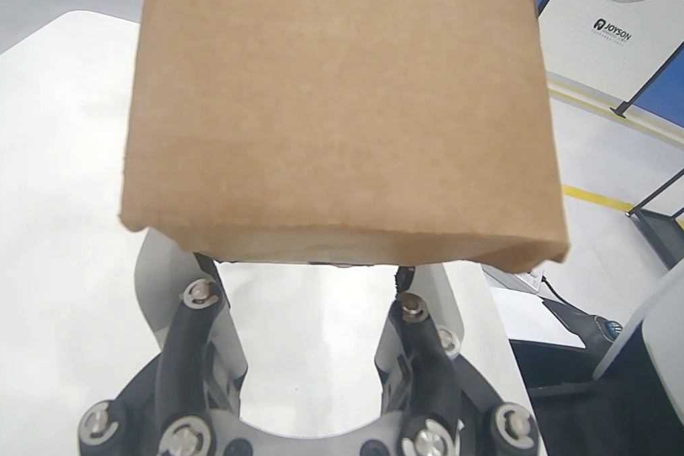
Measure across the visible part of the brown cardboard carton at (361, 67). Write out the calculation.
Actual size ≈ 8.3 cm
Opposite edges: (137, 59), (545, 74)
Size in pixels = √((545 − 137)² + (74 − 59)²) = 408 px
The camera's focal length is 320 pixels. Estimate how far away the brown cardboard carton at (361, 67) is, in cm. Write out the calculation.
Depth = focal length × actual size ÷ size in pixels = 320 × 8.3 ÷ 408 = 6.5 cm
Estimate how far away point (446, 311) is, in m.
0.094
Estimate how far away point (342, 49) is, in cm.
6.1
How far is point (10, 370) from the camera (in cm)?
18.2
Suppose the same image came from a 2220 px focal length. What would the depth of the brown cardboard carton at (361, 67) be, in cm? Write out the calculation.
Depth = focal length × actual size ÷ size in pixels = 2220 × 8.3 ÷ 408 = 45.2 cm
